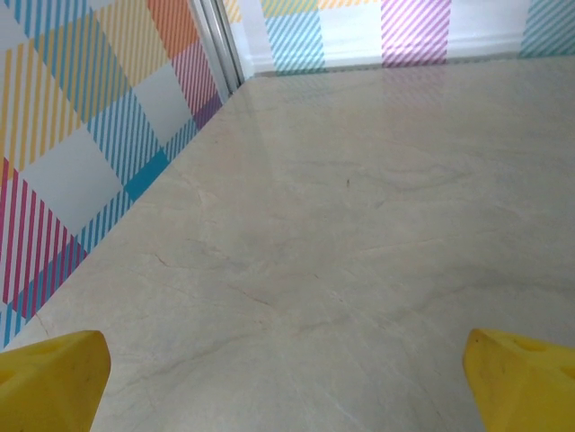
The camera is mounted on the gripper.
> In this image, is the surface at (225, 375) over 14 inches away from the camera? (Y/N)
N
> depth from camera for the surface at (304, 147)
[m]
0.39 meters
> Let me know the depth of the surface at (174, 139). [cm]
52 centimeters
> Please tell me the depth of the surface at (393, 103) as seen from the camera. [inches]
17 inches
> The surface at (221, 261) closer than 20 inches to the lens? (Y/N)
Y
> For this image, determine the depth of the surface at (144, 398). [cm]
22 centimeters
